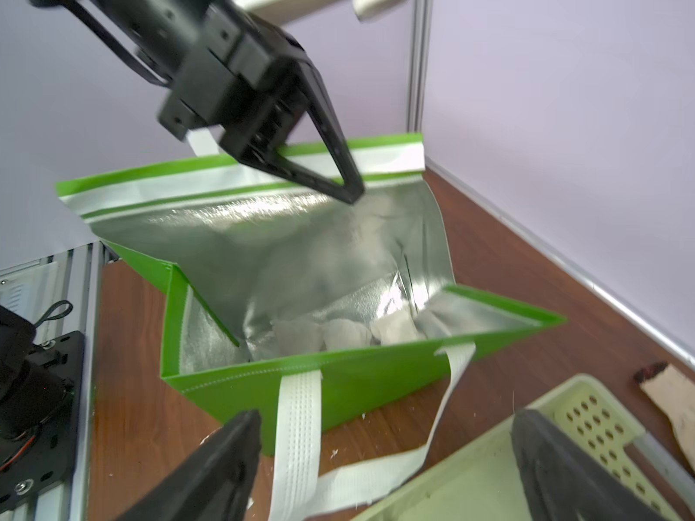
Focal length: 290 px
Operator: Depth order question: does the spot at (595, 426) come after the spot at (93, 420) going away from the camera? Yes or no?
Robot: No.
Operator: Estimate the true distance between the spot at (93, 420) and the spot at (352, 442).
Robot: Straight line: 32.7 cm.
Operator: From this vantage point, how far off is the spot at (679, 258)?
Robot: 35.6 cm or so.
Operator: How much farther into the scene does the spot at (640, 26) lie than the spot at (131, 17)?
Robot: It's 14.9 cm deeper.
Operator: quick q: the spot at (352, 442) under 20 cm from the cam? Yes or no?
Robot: No.
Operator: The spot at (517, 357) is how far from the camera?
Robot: Roughly 39.4 cm from the viewpoint.
